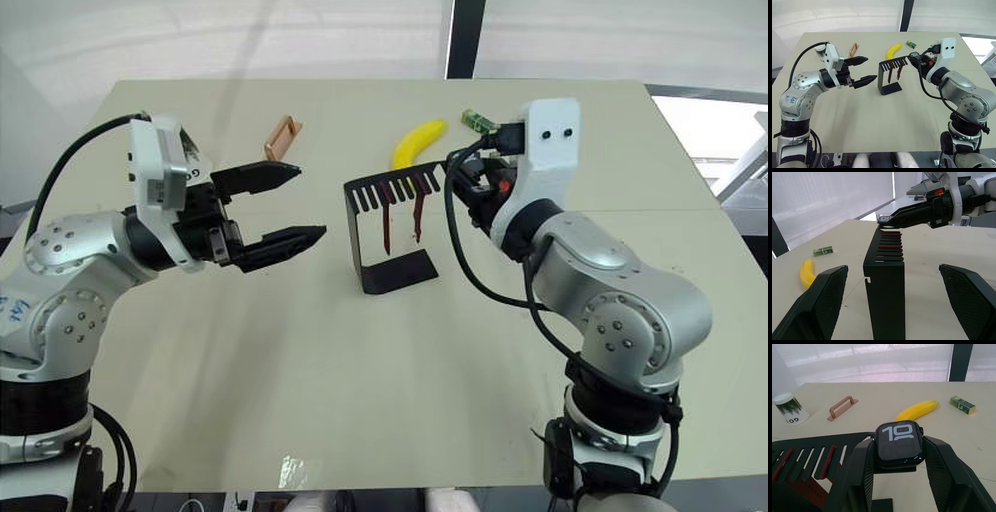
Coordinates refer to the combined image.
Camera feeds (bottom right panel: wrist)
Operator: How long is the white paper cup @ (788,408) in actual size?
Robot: From one end to the other, the white paper cup @ (788,408) is roughly 0.111 m.
